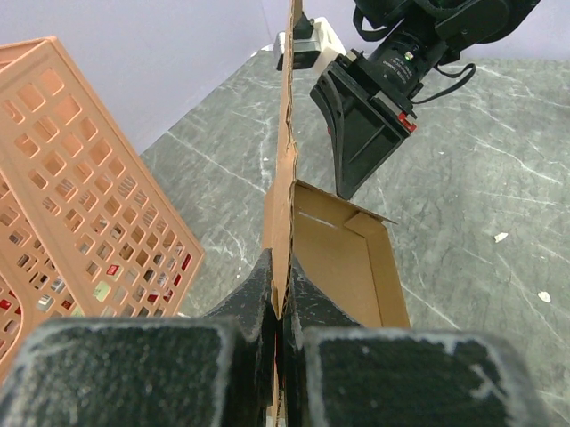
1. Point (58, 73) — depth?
25.1 centimeters, roughly.
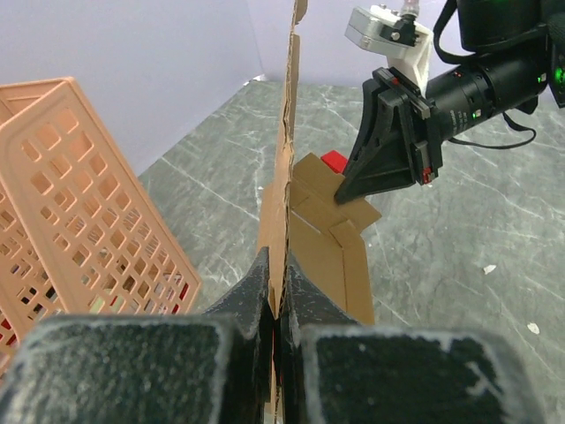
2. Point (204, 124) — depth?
74.4 centimeters, roughly.
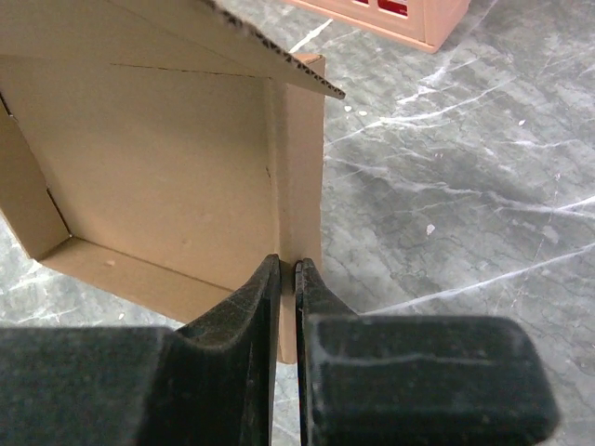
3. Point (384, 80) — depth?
22.9 centimeters, roughly.
